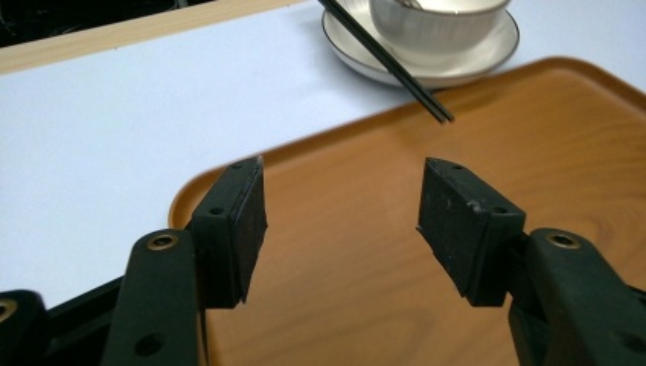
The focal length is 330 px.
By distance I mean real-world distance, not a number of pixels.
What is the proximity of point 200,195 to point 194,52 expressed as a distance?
0.182 m

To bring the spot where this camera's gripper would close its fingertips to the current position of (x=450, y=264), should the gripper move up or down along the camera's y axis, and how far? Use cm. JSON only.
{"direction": "down", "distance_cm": 2.1}

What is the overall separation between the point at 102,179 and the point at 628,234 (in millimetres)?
355

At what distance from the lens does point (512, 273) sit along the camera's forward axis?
0.077m

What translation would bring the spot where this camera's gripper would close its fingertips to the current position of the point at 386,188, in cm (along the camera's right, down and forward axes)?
(3.3, 0.2, 11.6)

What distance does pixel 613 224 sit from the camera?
21.2cm

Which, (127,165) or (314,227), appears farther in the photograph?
(127,165)

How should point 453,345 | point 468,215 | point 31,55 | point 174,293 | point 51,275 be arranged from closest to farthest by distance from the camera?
point 174,293
point 468,215
point 453,345
point 51,275
point 31,55

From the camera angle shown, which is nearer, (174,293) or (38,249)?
(174,293)

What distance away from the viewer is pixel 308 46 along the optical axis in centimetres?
34.2

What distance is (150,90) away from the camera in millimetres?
295

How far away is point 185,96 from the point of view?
290 millimetres

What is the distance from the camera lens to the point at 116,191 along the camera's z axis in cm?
23.1

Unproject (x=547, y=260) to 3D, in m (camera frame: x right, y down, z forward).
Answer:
(0.045, 0.015, 0.066)

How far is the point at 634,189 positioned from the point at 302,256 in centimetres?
23.4

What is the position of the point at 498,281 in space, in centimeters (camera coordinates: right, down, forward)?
(4.3, 2.4, 8.1)

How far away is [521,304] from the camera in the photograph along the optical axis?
7.4 cm

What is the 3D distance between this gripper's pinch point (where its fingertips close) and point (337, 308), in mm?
96

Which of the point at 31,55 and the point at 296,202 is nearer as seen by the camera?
the point at 296,202

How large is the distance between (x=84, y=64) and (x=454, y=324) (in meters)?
0.384

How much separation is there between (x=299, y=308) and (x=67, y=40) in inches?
15.30

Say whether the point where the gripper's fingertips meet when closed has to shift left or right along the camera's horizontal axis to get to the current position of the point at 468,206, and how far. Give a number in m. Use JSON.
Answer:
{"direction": "right", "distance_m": 0.027}

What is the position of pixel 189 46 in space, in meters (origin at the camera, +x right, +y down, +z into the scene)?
(-0.137, -0.140, 0.337)

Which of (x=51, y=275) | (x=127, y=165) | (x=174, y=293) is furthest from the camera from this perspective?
(x=127, y=165)

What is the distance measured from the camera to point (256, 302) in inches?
7.16

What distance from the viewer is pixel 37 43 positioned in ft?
1.157

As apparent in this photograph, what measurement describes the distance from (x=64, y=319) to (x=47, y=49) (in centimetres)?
40.5
